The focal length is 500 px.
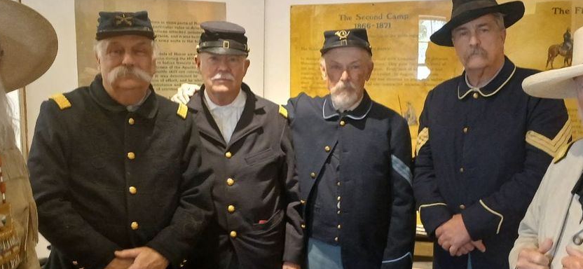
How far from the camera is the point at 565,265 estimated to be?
144cm

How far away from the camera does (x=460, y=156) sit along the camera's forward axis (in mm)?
2186

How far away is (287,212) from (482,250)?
0.87 metres

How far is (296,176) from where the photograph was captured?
2384 mm

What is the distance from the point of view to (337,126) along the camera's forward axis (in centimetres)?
236

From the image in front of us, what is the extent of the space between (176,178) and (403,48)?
80.3 inches

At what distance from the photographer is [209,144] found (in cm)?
230

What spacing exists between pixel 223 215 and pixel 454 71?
6.51 feet

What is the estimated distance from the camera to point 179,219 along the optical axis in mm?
2040

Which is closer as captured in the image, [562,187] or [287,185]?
[562,187]

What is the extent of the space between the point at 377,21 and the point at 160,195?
2.14 metres

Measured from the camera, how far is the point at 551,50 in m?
3.15

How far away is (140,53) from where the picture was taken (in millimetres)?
2107

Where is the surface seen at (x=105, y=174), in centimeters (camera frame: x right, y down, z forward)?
(-74, 16, 198)

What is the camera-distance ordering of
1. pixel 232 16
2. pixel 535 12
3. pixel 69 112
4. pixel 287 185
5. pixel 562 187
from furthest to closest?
pixel 232 16 → pixel 535 12 → pixel 287 185 → pixel 69 112 → pixel 562 187

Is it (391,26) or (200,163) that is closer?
(200,163)

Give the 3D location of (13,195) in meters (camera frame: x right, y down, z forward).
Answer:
(-0.90, 0.20, 1.60)

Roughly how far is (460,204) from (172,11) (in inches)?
97.3

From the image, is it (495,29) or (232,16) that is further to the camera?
(232,16)

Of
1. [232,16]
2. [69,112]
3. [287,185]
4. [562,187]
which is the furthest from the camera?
[232,16]

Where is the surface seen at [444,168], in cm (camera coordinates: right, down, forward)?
(69, 15, 223)

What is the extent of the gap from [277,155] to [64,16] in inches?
80.5

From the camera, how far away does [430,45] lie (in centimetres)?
342
